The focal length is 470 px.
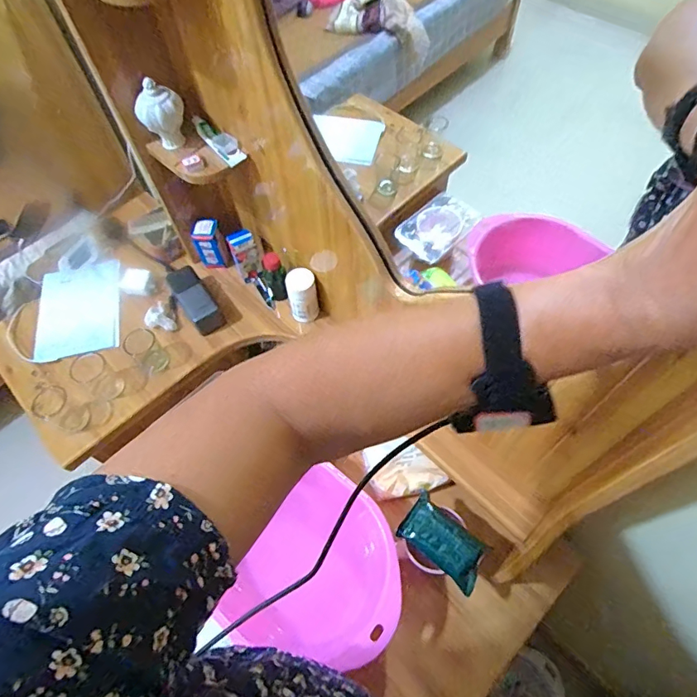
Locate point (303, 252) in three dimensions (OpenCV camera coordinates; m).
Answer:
(-0.077, -0.163, 0.808)

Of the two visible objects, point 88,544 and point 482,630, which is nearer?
point 88,544

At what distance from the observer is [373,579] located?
0.698 meters

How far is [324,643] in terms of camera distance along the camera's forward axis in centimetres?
65.6

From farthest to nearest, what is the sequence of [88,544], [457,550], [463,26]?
[463,26] → [457,550] → [88,544]

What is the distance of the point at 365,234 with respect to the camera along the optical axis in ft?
2.106

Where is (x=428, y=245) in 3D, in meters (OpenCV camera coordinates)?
(0.165, -0.213, 0.979)

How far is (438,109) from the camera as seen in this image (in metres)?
2.611

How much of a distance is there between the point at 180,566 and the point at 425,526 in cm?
52.5

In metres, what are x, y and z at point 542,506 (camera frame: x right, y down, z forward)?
(0.282, 0.229, 0.689)

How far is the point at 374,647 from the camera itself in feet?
1.965

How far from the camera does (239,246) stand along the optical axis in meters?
0.854

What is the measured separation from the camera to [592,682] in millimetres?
1085

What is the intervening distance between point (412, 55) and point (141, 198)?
1.264 meters

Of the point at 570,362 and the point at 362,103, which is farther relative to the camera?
the point at 362,103

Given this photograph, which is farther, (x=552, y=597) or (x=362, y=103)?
(x=362, y=103)

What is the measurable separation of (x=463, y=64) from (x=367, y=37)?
801mm

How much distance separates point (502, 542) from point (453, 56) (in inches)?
93.03

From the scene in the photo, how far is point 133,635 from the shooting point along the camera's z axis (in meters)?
0.187

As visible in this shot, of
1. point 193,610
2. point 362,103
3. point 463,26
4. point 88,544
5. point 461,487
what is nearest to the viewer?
point 88,544

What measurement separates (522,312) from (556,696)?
4.102 feet

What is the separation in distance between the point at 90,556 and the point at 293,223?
65.8 cm

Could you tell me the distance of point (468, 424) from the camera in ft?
1.091
